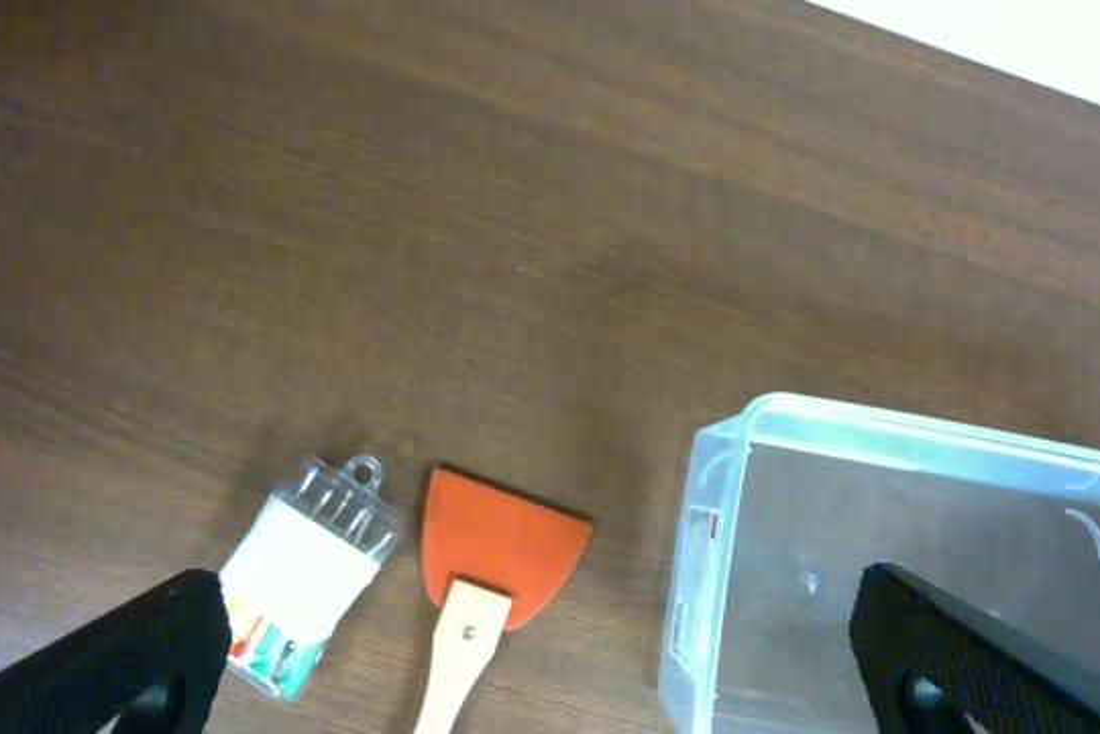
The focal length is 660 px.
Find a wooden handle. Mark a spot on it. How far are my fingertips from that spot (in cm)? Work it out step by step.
Where the fingertips would meet: at (539, 602), depth ~ 9.5 cm
Wooden handle: at (469, 628), depth ~ 35.5 cm
Forward = object depth - fingertip depth = 35.5 - 9.5 = 26.0 cm
Right of the fingertips ~ -4.0 cm
Down from the fingertips ~ 10.6 cm
Straight-line distance = sqrt(forward**2 + right**2 + down**2) = sqrt(26.0**2 + (-4.0)**2 + 10.6**2) = 28.4 cm
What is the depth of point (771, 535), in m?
0.398
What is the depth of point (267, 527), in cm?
33.4
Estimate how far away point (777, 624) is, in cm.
39.1
